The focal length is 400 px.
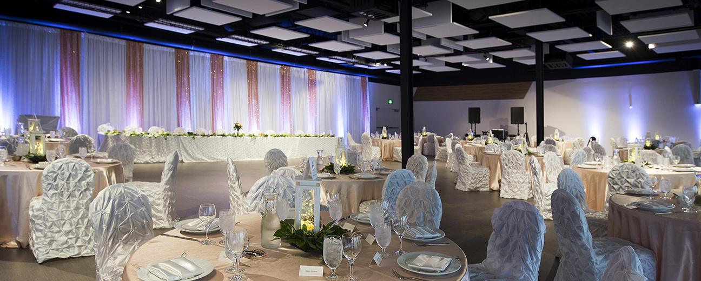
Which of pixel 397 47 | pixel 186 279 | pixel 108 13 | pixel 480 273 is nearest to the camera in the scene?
pixel 186 279

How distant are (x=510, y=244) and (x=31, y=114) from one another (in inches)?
445

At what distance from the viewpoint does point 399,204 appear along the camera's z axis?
2725 mm

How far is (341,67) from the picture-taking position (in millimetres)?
17062

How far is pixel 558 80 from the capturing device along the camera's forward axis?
1559cm

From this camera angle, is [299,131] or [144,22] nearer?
[144,22]

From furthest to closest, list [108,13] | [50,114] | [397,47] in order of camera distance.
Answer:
[397,47] → [50,114] → [108,13]

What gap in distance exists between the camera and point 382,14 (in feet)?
24.2

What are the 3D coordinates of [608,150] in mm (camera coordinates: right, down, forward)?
(9395, 364, 14523)

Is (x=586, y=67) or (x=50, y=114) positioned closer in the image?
(x=50, y=114)

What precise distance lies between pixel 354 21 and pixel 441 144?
6.94 metres

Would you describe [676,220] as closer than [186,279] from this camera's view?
No

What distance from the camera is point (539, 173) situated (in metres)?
5.00

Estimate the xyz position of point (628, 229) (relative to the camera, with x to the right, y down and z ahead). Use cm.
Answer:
(198, 63, 285)

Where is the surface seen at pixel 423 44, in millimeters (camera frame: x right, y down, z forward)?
(2067, -2743, 11344)

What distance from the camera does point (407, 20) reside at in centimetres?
612

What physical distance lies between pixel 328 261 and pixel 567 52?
13358 millimetres

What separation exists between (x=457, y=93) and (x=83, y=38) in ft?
46.4

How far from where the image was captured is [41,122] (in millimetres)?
8219

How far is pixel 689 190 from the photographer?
2693 millimetres

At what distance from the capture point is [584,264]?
8.07 feet

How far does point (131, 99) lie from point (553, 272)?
38.5ft

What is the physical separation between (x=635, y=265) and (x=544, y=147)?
6.41m
